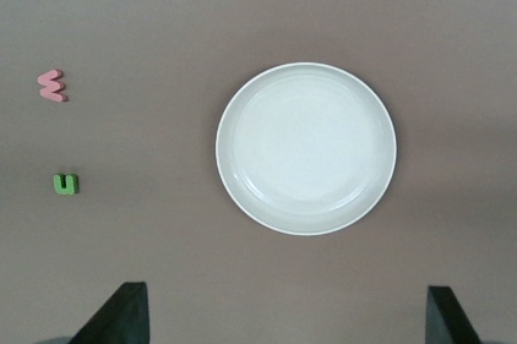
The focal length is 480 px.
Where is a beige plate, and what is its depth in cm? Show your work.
Position in the image: (306, 147)
Edge pixels: (216, 149), (397, 149)
Apparent size = 397 - 216 = 181 px
Actual size ≈ 19.9 cm
Distance from the camera = focal length · actual size / apparent size = 480 · 19.9 / 181 = 52.8 cm
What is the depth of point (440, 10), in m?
0.509
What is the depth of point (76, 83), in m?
0.528
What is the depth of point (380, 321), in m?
0.599
